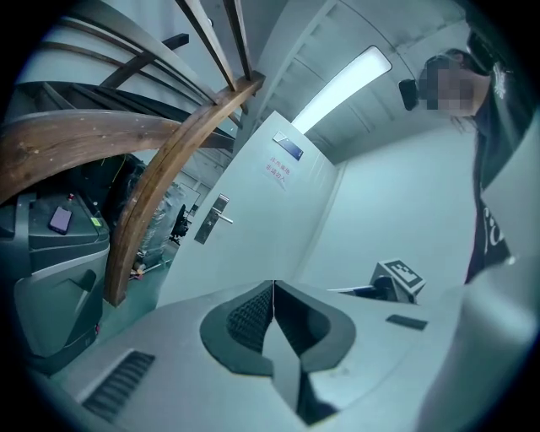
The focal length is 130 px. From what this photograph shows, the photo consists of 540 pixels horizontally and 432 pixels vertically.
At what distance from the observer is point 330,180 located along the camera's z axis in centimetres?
123.4

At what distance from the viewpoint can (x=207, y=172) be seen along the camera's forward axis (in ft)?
13.420

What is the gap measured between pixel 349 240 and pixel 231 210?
872 millimetres

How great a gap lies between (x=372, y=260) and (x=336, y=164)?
1.210m

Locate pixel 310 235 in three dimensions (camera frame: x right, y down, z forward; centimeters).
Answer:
(36.1, 17.9, 113.5)

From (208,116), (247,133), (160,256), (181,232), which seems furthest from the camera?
(181,232)

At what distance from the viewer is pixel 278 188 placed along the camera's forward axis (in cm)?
99.1

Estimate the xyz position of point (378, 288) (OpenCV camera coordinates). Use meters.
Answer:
(0.132, 0.090, 0.117)

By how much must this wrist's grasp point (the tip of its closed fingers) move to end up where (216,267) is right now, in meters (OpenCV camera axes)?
(-0.391, 0.304, 0.698)

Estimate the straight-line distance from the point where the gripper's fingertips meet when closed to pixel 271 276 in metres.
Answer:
0.974

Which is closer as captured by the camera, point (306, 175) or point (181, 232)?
point (306, 175)

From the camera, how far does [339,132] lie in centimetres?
139.5

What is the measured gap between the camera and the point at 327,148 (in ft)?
5.702

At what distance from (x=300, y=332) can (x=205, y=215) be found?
2.776 feet

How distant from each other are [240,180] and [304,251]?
802 millimetres

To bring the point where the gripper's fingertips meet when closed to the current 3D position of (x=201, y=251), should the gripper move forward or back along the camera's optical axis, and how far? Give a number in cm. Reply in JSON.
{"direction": "forward", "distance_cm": 65.9}

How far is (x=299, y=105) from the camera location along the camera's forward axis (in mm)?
1371

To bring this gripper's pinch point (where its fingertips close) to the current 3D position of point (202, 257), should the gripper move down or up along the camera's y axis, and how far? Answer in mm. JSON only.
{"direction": "down", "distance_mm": 224}

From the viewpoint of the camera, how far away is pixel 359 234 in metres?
0.802

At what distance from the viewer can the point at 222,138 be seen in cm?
166.2

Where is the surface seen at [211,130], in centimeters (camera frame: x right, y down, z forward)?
(-49.7, -71.2, 87.7)

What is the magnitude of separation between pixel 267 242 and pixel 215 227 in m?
0.400

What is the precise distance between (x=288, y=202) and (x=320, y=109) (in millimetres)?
967

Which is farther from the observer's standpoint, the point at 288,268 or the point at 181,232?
the point at 181,232

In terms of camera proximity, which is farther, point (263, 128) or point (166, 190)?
point (263, 128)

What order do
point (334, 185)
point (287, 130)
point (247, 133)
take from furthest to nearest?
1. point (247, 133)
2. point (334, 185)
3. point (287, 130)

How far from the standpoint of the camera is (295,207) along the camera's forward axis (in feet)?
3.480
